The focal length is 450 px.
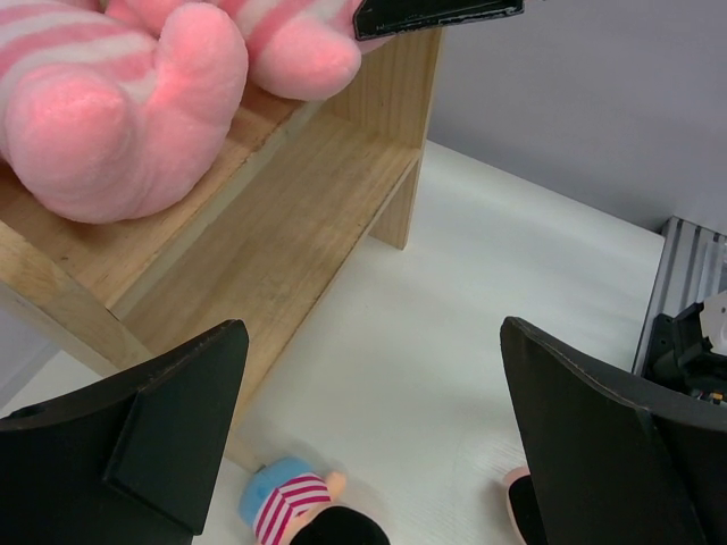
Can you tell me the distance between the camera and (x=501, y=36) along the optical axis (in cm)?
68.5

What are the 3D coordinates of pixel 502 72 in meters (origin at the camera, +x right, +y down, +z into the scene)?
(0.220, -0.332, 0.727)

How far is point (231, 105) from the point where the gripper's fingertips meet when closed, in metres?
0.114

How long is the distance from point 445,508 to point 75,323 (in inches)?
19.07

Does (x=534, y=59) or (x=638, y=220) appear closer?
(x=534, y=59)

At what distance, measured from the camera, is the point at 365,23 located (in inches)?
8.60

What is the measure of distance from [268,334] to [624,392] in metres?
0.348

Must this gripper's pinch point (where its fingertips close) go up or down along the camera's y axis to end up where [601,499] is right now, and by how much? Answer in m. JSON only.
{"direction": "down", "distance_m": 0.024}

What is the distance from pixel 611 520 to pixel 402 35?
0.447 meters

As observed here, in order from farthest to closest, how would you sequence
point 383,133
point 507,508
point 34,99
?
point 383,133, point 507,508, point 34,99

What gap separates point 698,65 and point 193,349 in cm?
74.4

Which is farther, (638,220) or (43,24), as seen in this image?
(638,220)

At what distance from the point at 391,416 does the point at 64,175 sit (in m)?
0.506

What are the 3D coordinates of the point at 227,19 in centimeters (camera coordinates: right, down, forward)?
(-5.5, -9.8, 17.0)

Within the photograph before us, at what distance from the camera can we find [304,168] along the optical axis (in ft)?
1.672

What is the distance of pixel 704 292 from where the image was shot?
0.689 meters

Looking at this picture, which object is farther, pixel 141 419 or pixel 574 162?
pixel 574 162

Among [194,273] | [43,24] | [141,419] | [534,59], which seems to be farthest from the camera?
[534,59]

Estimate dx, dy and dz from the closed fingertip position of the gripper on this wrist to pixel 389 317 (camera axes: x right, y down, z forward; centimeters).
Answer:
(2.8, 4.5, 50.1)

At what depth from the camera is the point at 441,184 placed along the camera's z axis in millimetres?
794

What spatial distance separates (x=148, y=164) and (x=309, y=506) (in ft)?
1.340

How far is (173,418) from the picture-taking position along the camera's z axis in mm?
97

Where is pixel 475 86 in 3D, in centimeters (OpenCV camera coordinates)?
(18.5, -32.5, 76.9)

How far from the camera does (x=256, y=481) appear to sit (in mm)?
475

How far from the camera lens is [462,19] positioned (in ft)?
0.690

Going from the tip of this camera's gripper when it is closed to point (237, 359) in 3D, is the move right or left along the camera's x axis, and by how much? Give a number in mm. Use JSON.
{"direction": "left", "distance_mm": 43}

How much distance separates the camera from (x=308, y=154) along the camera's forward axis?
0.521 meters
